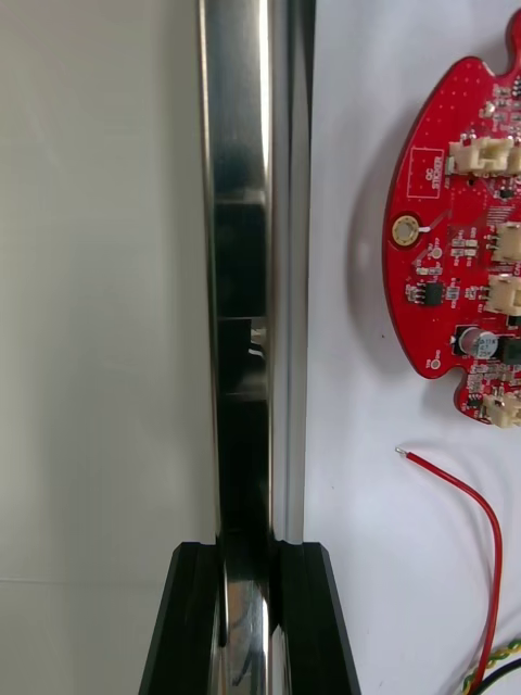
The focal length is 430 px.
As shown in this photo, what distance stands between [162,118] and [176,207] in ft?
0.068

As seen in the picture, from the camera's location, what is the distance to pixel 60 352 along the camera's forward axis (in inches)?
4.60

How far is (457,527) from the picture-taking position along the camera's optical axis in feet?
0.439

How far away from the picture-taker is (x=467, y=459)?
0.411 feet

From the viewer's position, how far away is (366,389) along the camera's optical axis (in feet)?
0.391

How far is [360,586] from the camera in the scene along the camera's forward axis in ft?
0.457

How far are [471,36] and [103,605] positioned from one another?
191mm

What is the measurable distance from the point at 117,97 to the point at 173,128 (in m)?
0.014

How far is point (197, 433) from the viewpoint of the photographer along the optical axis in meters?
0.124

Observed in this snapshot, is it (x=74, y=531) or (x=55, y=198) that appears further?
(x=74, y=531)

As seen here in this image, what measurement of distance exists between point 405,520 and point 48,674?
13.2cm

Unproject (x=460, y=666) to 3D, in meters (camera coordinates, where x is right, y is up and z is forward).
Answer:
(0.072, -0.110, 0.146)

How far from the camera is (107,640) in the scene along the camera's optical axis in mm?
142

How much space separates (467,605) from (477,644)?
0.017m

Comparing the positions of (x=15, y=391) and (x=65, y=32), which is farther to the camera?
(x=15, y=391)

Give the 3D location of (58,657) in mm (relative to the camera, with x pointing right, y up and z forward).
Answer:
(-66, -105, 144)

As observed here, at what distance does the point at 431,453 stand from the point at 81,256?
0.371ft

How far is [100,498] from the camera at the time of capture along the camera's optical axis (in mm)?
128

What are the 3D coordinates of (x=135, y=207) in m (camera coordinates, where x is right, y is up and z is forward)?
(-0.029, 0.035, 0.106)

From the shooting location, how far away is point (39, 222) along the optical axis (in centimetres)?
10.7
